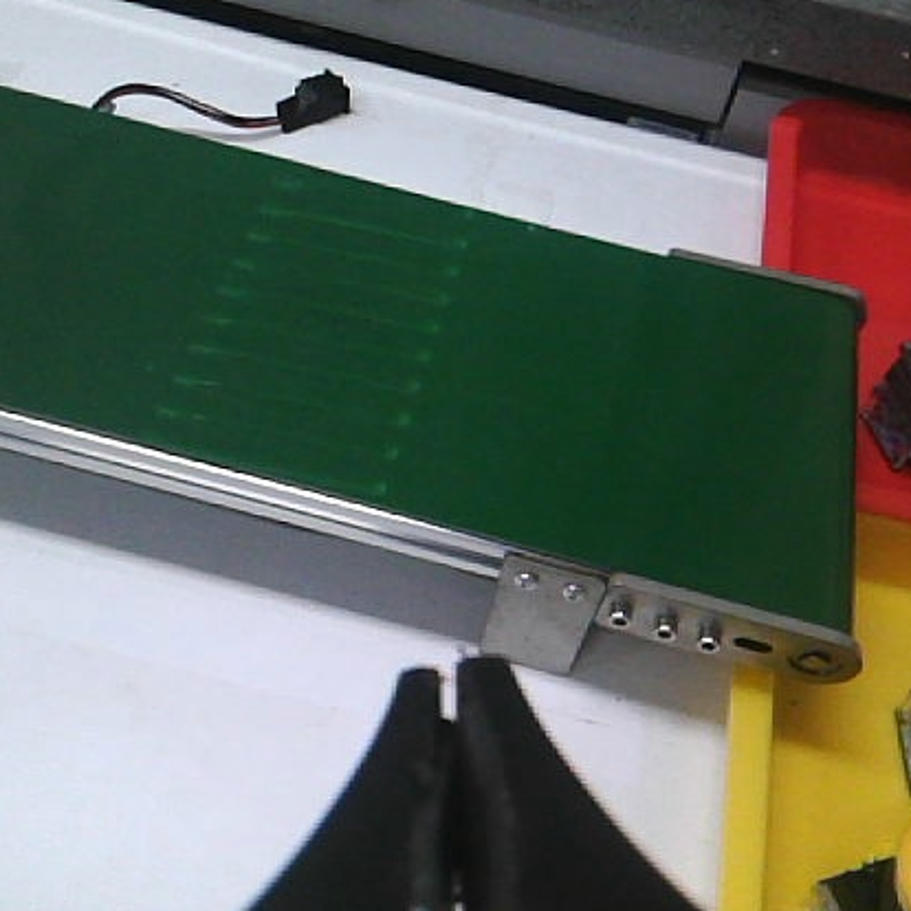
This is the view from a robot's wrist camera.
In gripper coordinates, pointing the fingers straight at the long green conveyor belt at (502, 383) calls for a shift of 2 cm to the right and 4 cm down.
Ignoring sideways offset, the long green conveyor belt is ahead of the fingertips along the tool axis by 27 cm.
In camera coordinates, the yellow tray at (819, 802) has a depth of 37 cm.
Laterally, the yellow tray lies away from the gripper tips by 13 cm to the right.
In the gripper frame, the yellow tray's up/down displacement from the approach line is 17 cm down.
